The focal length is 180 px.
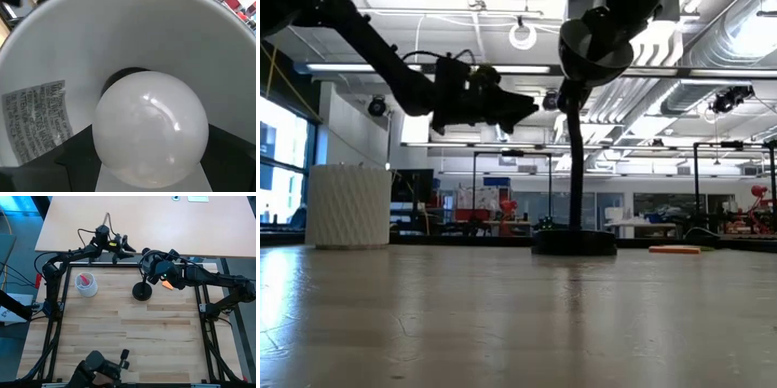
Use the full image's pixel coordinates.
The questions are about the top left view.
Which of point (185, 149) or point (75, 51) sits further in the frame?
point (75, 51)

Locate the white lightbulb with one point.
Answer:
(149, 130)

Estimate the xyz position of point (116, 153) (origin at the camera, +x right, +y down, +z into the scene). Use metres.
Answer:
(-0.005, 0.024, 0.076)

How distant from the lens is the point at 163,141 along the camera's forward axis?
73mm

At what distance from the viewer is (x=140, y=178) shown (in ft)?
0.252

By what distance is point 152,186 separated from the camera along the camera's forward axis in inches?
3.12

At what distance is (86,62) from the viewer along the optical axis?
119 millimetres

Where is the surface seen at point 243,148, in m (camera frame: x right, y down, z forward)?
(0.044, 0.020, 0.067)

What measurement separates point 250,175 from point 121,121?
5.0 centimetres

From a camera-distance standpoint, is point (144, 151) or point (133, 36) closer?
point (144, 151)

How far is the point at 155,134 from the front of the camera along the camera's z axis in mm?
73

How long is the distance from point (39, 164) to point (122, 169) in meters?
0.034

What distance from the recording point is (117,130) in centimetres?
7.6

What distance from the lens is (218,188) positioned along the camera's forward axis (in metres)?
0.077

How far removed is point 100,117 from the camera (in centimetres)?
8.1
